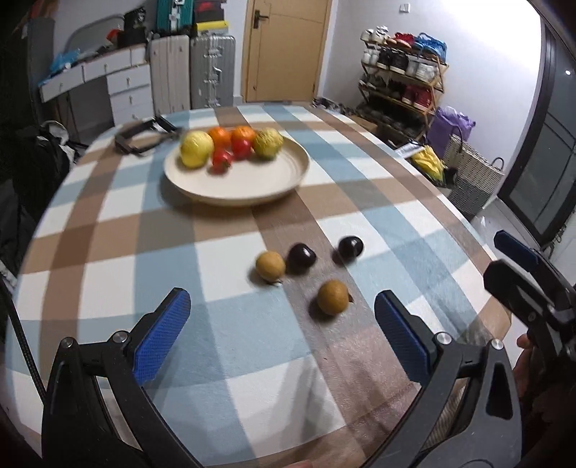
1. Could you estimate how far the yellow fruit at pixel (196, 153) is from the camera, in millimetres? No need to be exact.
Estimated at 267 mm.
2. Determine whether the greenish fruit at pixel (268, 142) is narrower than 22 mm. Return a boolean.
false
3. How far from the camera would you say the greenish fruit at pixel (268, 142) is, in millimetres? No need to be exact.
Roughly 294 mm.
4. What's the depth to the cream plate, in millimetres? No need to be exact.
Roughly 271 mm.
